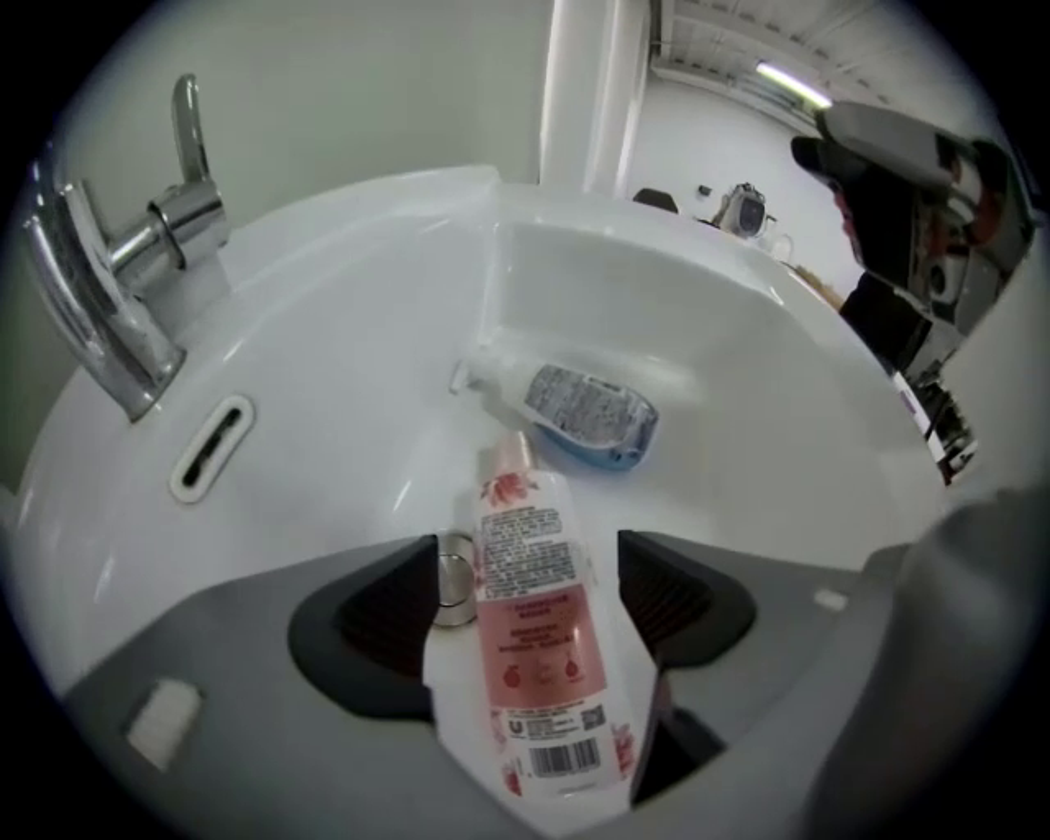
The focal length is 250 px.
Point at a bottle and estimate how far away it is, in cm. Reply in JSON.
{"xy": [599, 420], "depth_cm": 16.3}
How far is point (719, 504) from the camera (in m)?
0.175
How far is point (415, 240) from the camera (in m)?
0.154
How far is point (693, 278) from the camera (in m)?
0.205
